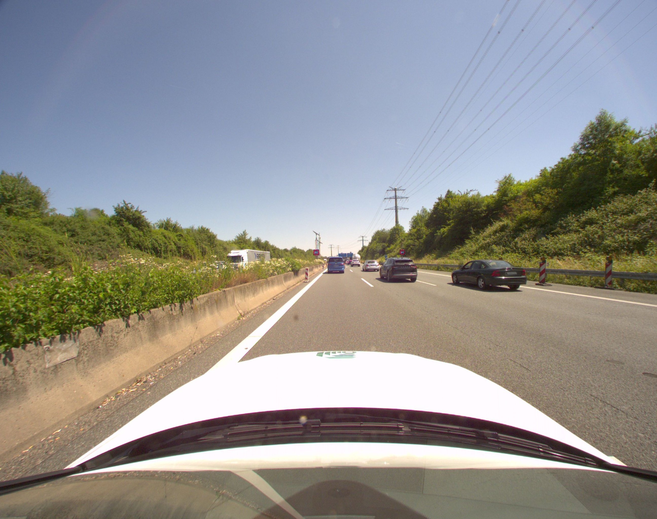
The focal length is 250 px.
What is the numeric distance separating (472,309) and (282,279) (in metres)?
8.52

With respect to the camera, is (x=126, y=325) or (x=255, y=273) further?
(x=255, y=273)

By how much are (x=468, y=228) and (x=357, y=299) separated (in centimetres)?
3404

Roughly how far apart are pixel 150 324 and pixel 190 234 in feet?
175

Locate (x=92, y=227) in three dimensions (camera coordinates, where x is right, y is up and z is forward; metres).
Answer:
(-29.59, 3.68, 30.27)

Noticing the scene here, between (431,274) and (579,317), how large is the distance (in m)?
17.6

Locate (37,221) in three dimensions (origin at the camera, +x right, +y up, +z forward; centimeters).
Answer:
(-2713, 334, 2253)

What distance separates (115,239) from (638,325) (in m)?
42.4

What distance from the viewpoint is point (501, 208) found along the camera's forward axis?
34626mm

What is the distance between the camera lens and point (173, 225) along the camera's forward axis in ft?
149

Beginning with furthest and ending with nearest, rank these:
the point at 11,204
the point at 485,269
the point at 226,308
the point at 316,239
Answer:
the point at 316,239
the point at 11,204
the point at 485,269
the point at 226,308

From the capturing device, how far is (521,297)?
9.05 m

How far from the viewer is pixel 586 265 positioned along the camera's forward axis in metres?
13.4

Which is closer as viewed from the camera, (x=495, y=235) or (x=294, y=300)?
(x=294, y=300)

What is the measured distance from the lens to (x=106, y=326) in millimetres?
2951

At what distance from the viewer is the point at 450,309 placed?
720 centimetres

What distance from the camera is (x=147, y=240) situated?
35.2 m

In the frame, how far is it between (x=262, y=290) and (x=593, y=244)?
21561mm

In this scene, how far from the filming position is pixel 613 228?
16.1 meters

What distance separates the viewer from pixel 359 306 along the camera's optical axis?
797 centimetres

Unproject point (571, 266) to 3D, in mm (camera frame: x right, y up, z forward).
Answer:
(13321, -468, 13727)

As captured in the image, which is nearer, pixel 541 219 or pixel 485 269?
pixel 485 269

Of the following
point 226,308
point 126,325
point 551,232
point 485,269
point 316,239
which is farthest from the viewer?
point 316,239
